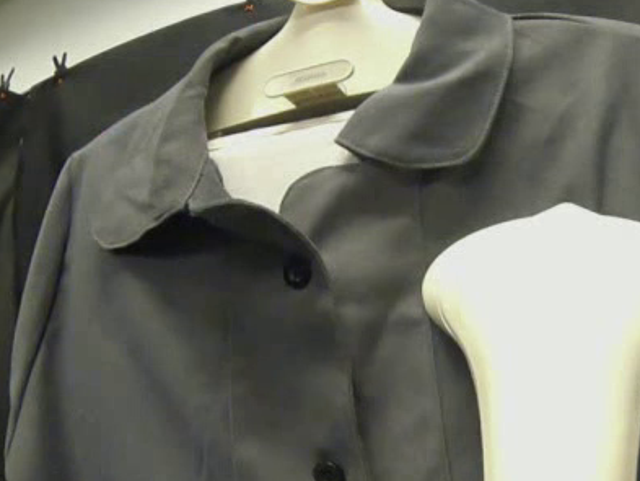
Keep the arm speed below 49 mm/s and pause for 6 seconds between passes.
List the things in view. A dark grey buttoned garment, a cream hanger, black cloth with small clips, and a smooth white object.
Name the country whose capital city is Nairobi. Nairobi is the capital of Kenya.
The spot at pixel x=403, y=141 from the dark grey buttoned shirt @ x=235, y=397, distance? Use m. roughly 0.168 m
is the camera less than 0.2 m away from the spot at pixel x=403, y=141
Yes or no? no
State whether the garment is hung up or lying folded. It is hung up on a hanger.
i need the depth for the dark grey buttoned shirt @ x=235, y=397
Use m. roughly 0.266 m
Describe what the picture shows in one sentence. A dark grey collared garment with dark buttons hangs on a cream hanger in front of black cloth, with a smooth white object at the lower right.
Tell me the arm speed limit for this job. 49 mm/s
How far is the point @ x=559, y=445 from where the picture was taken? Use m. roughly 0.104 m
